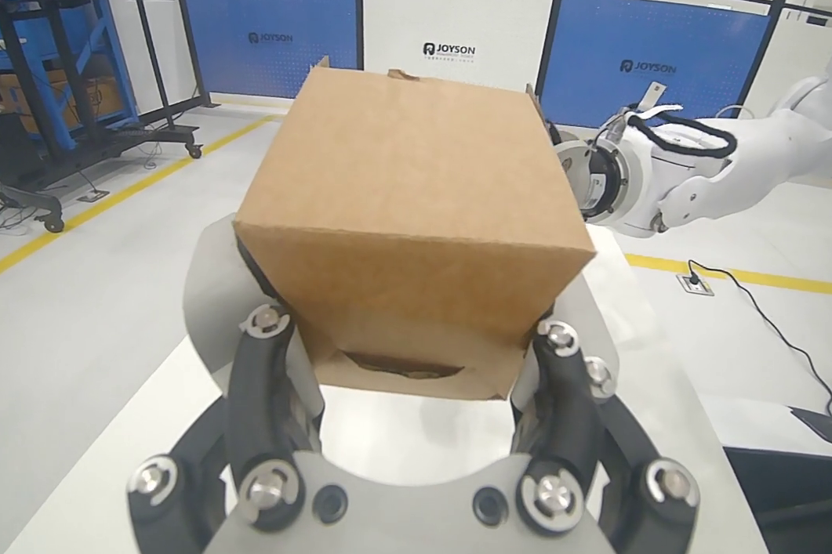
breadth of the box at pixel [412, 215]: 76 millimeters
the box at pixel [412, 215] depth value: 82 millimeters
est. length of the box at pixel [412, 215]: 107 millimeters
